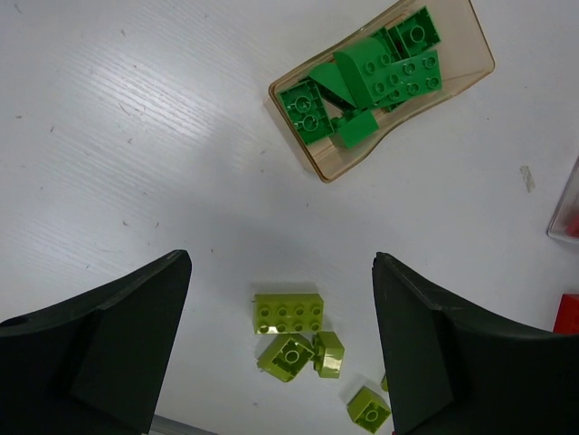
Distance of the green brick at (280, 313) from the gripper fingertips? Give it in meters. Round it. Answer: 0.19
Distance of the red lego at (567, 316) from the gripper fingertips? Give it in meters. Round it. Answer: 0.42
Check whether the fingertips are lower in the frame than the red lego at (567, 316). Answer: no
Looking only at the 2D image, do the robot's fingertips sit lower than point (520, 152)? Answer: yes
